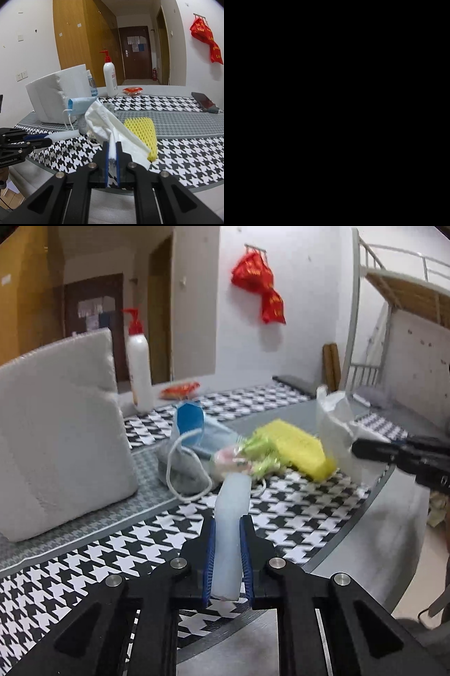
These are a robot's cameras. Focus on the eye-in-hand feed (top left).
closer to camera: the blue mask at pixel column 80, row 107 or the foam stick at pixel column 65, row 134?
Going with the foam stick.
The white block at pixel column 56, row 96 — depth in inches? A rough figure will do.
I'd say 10 inches.
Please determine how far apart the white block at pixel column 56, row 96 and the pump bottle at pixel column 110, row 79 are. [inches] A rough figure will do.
Around 9 inches, point to point.
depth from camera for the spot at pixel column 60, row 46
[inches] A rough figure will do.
I'd say 52 inches.
